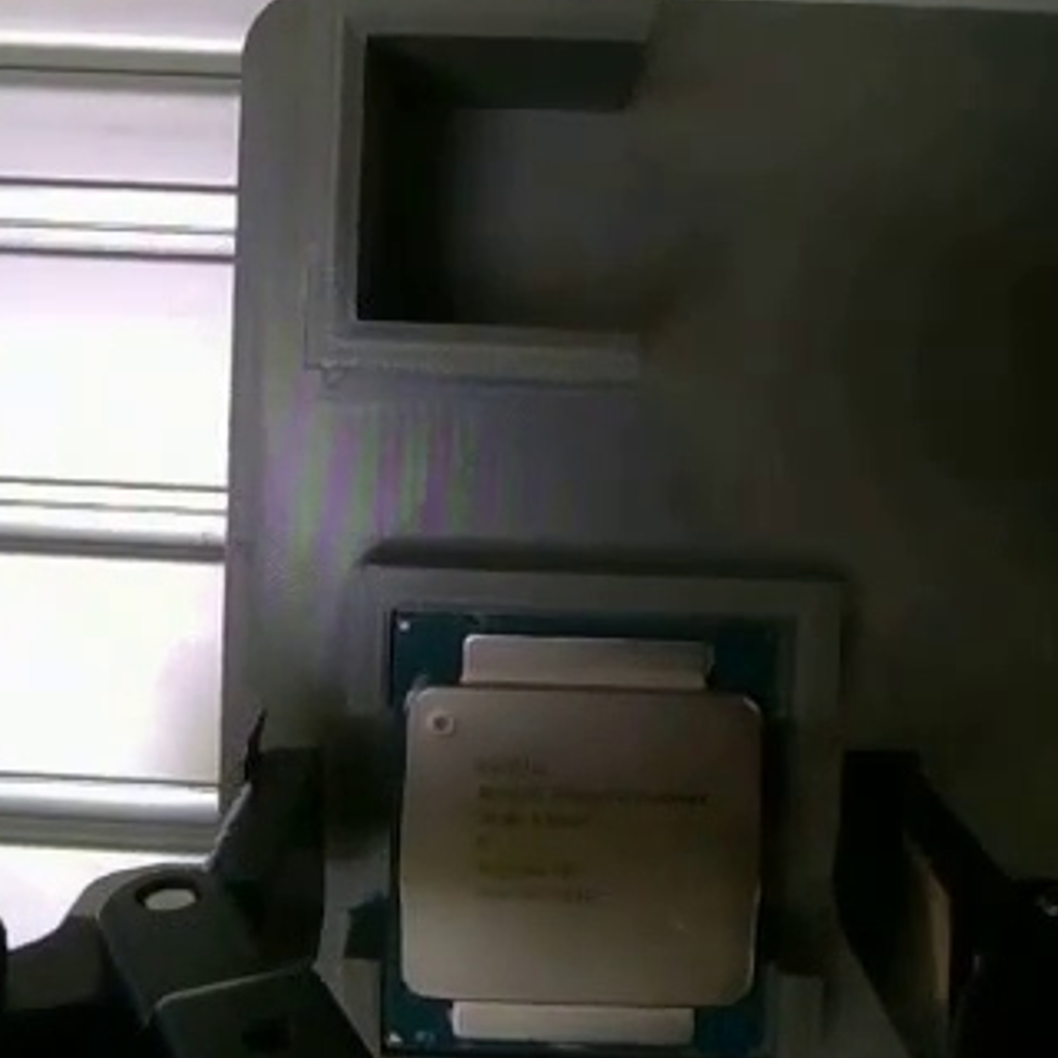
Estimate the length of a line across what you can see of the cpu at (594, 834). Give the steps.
Real size ~ 5.8 cm
Edges: (588, 1056), (603, 580)
Size in pixels = sqrt((603 - 588)**2 + (1056 - 580)**2) = 476 px
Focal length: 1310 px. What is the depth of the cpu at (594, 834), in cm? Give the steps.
Distance from the camera = focal length * real size / size in pixels = 1310 * 5.8 / 476 = 16.0 cm
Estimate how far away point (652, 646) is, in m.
0.15
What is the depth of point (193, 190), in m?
0.17
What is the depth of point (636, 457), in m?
0.17
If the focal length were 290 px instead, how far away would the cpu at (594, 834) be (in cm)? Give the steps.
Distance from the camera = focal length * real size / size in pixels = 290 * 5.8 / 476 = 3.5 cm
